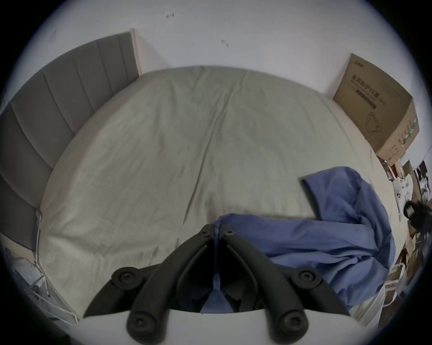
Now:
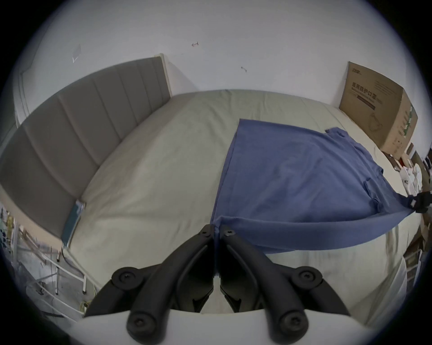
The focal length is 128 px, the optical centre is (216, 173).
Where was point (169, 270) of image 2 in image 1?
on the gripper
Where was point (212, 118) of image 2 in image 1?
[166, 100]
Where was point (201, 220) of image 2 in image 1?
[117, 255]
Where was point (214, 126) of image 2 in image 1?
[163, 111]
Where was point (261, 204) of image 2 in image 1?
hidden
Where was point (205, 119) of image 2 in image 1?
[158, 101]
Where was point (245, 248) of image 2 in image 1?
on the gripper
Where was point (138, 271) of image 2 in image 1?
on the gripper
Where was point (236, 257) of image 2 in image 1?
on the gripper
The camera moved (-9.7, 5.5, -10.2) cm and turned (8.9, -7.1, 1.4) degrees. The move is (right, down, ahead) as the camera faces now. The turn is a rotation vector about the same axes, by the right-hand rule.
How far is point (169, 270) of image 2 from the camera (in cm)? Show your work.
Match in image 1: it moves with the camera, so can't triangulate
Estimated depth ~ 4.8 cm
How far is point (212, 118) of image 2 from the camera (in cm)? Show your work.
Match in image 1: (166, 100)
Lens distortion: too large to triangulate
Estimated depth ~ 48.5 cm
